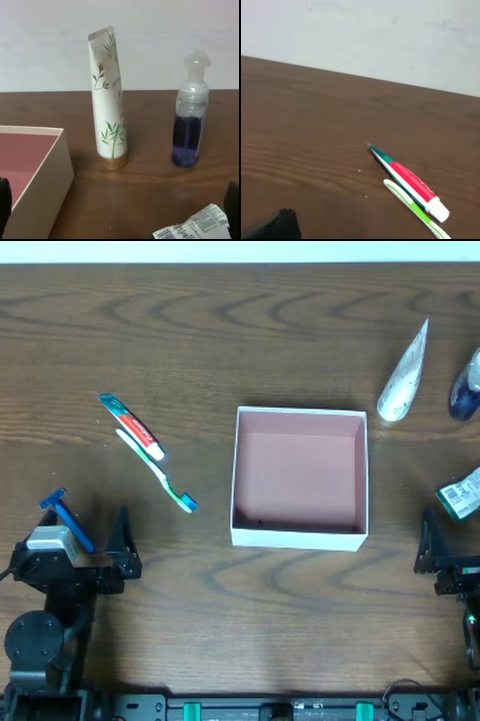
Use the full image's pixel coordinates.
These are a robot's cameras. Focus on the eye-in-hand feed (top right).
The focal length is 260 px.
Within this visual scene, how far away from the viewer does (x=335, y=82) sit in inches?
23.07

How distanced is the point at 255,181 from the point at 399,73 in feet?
1.274

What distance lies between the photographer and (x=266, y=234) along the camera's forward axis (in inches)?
3.27

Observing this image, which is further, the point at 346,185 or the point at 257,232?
the point at 346,185

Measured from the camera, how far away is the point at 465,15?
516 millimetres

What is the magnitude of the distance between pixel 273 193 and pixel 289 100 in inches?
8.65

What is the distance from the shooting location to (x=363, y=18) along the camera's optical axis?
565 mm

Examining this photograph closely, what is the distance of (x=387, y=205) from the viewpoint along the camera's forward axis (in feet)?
1.016

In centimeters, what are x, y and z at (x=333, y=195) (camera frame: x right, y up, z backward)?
(-3.0, -8.9, -32.0)

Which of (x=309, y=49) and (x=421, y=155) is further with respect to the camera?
(x=309, y=49)

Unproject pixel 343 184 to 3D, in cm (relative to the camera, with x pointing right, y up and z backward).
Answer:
(-1.9, -8.1, -33.5)

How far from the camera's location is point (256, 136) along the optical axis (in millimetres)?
409

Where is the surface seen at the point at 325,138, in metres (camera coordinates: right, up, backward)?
(-0.050, -0.029, -0.416)

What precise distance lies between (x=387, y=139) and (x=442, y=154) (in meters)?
0.090

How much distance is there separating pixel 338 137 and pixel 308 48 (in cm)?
28.5

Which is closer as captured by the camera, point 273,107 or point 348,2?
point 273,107

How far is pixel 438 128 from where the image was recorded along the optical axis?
462 mm

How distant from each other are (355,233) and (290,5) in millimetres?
488

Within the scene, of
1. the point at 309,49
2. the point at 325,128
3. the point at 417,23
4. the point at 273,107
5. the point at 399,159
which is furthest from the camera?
the point at 309,49

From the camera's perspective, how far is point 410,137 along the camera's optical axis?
43.3 centimetres

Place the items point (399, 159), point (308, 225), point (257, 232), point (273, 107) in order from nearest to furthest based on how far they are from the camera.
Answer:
point (257, 232) < point (308, 225) < point (399, 159) < point (273, 107)

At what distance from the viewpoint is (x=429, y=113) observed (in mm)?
507

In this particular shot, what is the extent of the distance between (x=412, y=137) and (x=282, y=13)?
385mm
